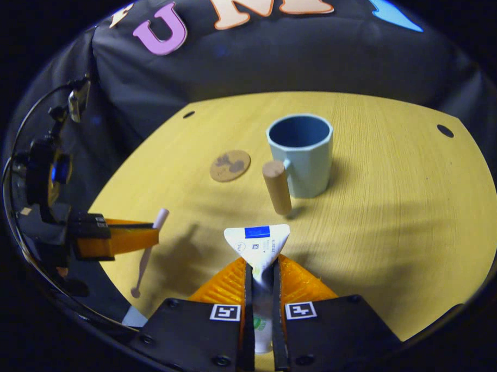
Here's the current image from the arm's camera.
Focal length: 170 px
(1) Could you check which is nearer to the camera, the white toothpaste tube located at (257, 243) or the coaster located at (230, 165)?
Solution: the white toothpaste tube
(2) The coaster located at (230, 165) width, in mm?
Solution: 83 millimetres
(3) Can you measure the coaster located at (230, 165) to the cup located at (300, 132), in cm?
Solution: 15.1 centimetres
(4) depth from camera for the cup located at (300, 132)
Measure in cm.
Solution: 21.7 centimetres
